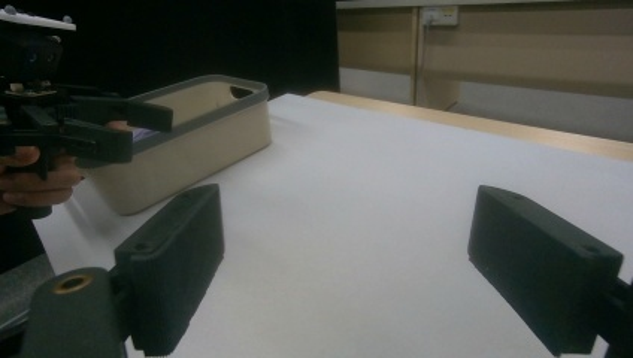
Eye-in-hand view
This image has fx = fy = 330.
Q1. In this picture, how far from the camera is the point at (117, 142)?
1: 21.8cm
2: 33.1cm
3: 14.4cm
4: 50.1cm
A1. 1

Q2. What's the depth of the point at (359, 200) in this frame?
1: 37.0cm
2: 9.0cm
3: 18.3cm
4: 4.5cm
A2. 1

Q3. From the point at (244, 251), how far is the point at (603, 27)?
1: 442.6cm
2: 234.8cm
3: 124.5cm
A3. 3

Q4. Figure out whether the point at (229, 55) or the point at (244, 251) is nearer the camera.
1: the point at (244, 251)
2: the point at (229, 55)
A4. 1

Q5. From the viewpoint of this shot, is the point at (603, 27) under 200cm away?
1: No
2: Yes
A5. 2

Q6. Could you estimate how far the point at (264, 260) is from the camera?
1: 31.1cm
2: 15.7cm
3: 7.9cm
4: 4.0cm
A6. 1

